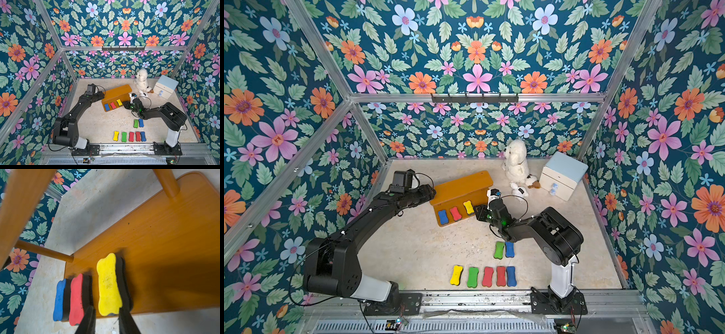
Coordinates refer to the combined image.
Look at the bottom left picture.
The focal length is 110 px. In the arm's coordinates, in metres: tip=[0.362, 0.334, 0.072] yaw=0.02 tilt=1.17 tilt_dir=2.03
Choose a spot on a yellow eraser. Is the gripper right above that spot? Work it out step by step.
Yellow eraser: at (109, 287)
Where the gripper would land: (136, 313)
Error right in the image ~ -0.019 m
Error up in the image ~ 0.026 m
Image right, in the arm's axes = (cos(yaw), sin(yaw)) = (cos(0.02), sin(0.02)) = (1.000, 0.020)
Image up, in the arm's axes = (-sin(yaw), cos(yaw)) = (-0.020, 1.000)
Move = error right * image right + error up * image up = -0.019 * (1.000, 0.020) + 0.026 * (-0.020, 1.000) = (-0.020, 0.026) m
New position = tip + move = (0.362, 0.334) + (-0.020, 0.026) = (0.342, 0.360) m
Distance to move = sqrt((-0.020)**2 + 0.026**2) = 0.033 m
Lined up (within 0.02 m)? 0.033 >= 0.02, so no
